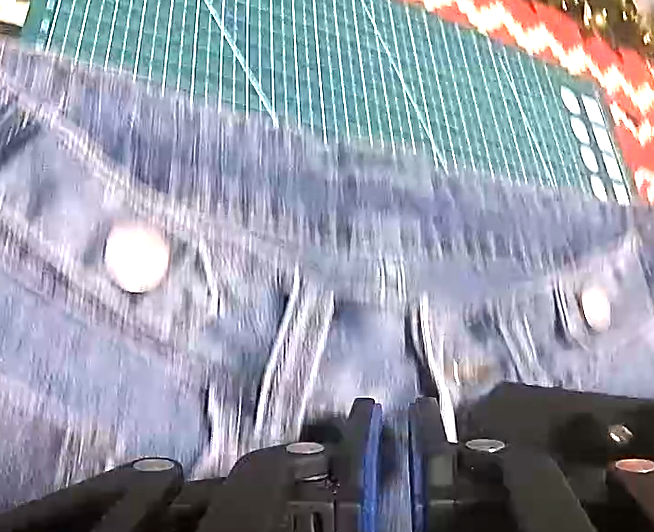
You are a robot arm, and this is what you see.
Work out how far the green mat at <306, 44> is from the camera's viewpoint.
10.2 inches
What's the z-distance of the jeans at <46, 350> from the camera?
6.0 inches
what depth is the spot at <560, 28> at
14.9 inches
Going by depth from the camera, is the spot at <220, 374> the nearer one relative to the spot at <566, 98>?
yes
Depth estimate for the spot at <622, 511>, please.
3.2 inches
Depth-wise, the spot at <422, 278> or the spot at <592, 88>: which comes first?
the spot at <422, 278>
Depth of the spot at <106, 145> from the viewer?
7.4 inches
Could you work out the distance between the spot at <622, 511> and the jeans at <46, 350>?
5.0 inches
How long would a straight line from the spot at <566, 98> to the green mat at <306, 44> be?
6.2 inches
